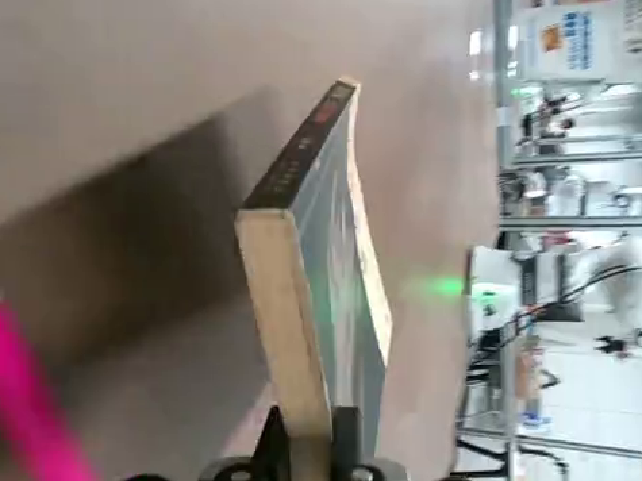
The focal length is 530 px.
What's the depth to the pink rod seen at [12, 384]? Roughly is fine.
The pink rod seen at [12, 384] sits about 18 cm away.

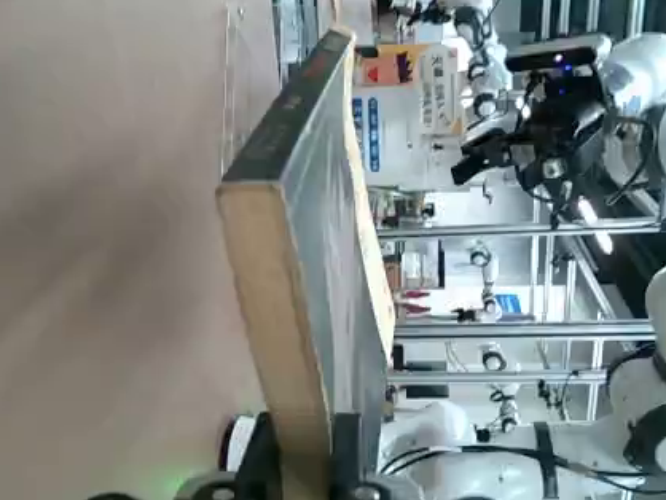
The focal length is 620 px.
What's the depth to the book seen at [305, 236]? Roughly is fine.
The book seen at [305, 236] sits about 12 cm away.

